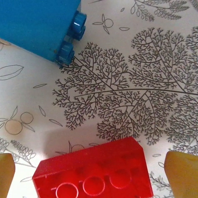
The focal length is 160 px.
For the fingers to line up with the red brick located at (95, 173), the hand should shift 3 millimeters to the right.
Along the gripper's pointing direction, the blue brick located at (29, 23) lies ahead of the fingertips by 11 millimeters.
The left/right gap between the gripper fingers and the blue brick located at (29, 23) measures 28 millimeters to the left.
